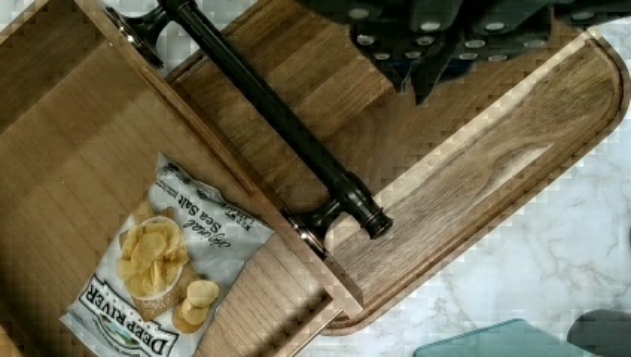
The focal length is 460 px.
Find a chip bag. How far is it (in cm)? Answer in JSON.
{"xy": [186, 241], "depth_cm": 37.1}
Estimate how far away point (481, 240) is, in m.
0.437
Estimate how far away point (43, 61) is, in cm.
42.5
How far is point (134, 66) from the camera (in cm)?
36.2
